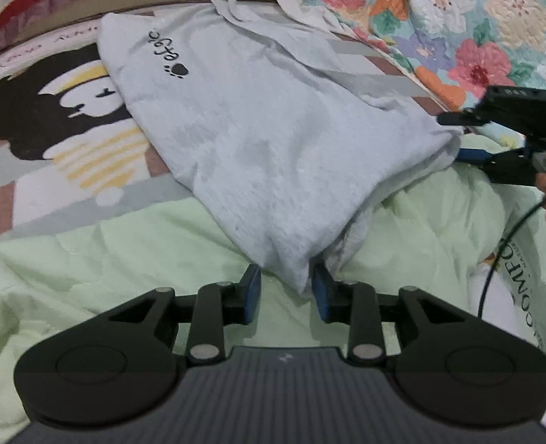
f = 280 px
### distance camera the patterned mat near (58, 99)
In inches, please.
8.8 inches

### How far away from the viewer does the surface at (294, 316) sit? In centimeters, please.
16.0 centimeters

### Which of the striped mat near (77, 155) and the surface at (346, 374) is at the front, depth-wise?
the surface at (346, 374)

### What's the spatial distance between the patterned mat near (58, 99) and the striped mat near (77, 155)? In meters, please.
0.111 meters

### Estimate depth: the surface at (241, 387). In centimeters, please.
5.2 centimeters

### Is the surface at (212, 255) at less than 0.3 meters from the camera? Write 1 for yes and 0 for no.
1

